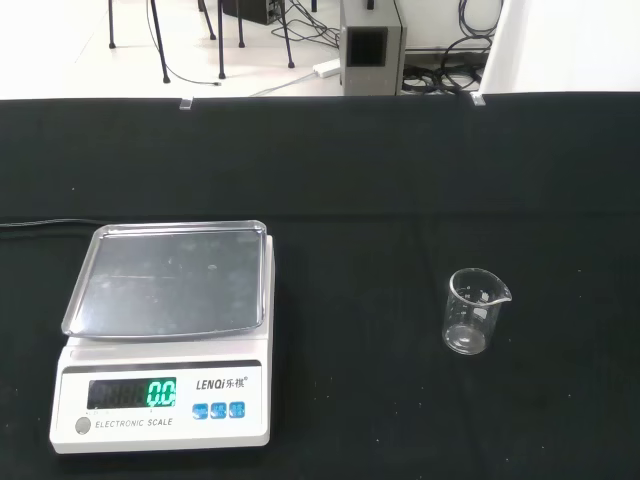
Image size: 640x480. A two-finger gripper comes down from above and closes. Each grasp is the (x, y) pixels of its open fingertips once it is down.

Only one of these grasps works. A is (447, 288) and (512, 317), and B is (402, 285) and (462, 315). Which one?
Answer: A

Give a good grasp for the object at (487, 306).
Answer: [[435, 296], [517, 318]]

